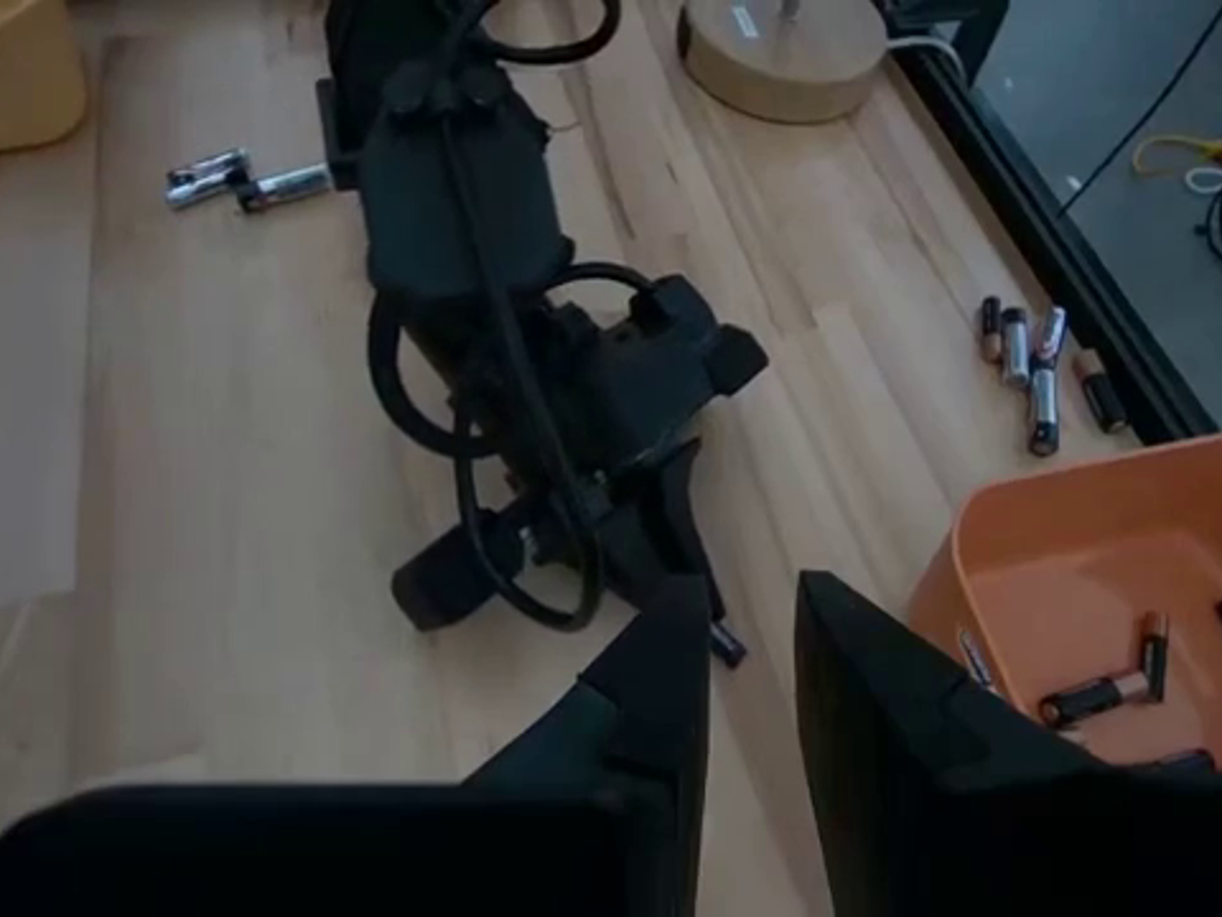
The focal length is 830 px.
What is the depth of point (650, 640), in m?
0.084
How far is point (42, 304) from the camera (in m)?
0.401
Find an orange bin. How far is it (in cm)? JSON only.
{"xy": [1179, 526], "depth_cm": 41.5}
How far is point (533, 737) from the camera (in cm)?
6.5
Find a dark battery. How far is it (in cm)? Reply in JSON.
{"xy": [1106, 691], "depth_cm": 36.1}
